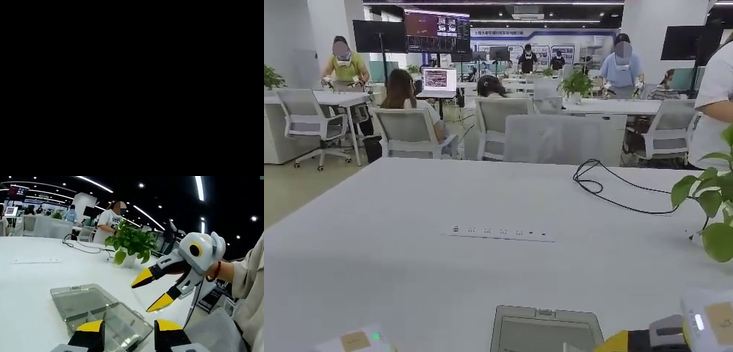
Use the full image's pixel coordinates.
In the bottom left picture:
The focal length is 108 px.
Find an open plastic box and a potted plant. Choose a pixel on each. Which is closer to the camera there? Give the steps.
Open plastic box: pixel (98, 315), depth ≈ 23.7 cm
Potted plant: pixel (131, 243), depth ≈ 67.8 cm
Comparison: 23.7 < 67.8
Answer: open plastic box
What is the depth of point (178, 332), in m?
0.07
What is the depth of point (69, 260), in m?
0.53
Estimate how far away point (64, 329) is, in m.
0.18
